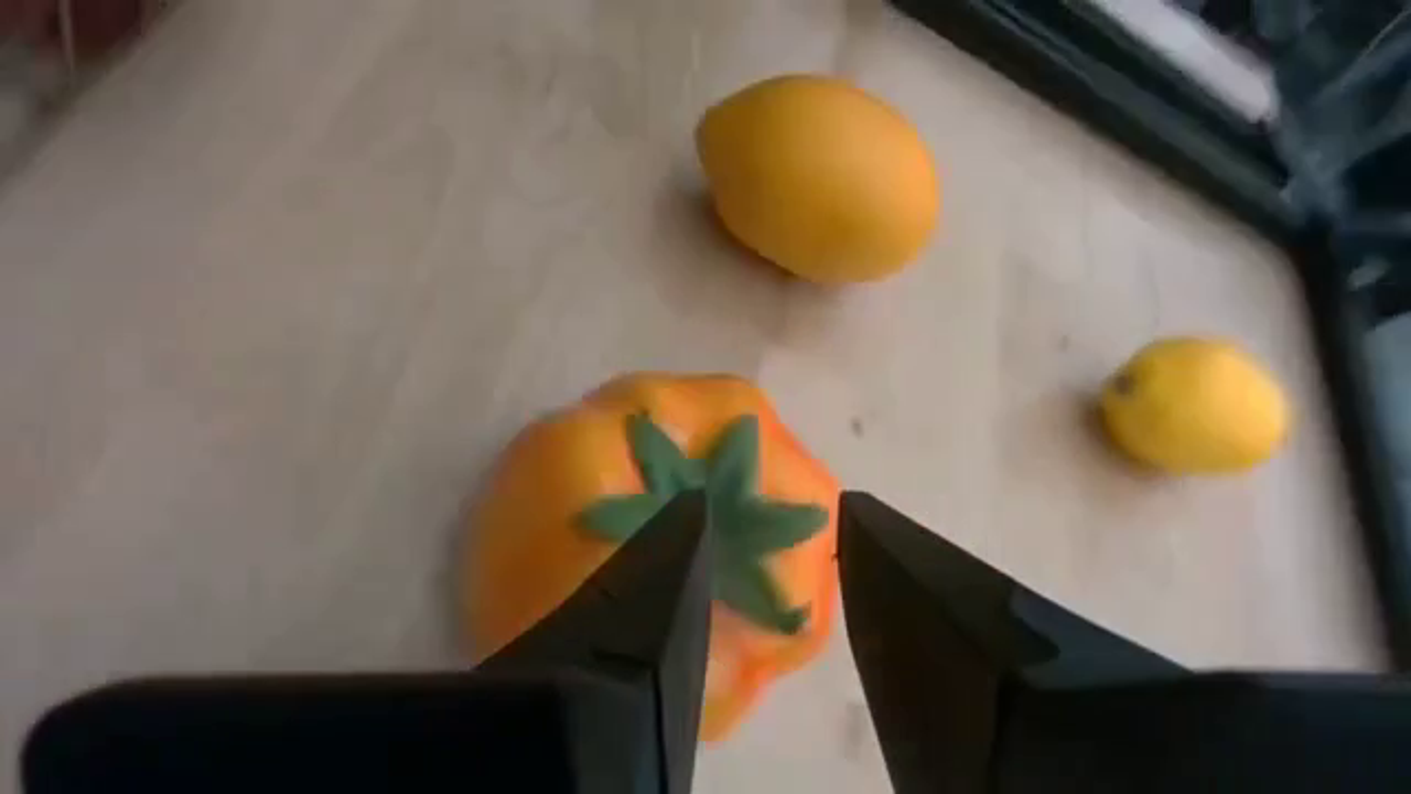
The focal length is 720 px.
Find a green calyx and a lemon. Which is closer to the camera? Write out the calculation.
Green calyx: pixel (761, 526), depth ≈ 12.5 cm
Lemon: pixel (1198, 417), depth ≈ 25.0 cm
Depths: 12.5 < 25.0
Closer to the camera: green calyx
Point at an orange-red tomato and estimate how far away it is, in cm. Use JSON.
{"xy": [669, 433], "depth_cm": 13.4}
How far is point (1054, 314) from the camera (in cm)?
29.8
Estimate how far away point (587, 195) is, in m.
0.225
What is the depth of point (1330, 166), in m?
0.414
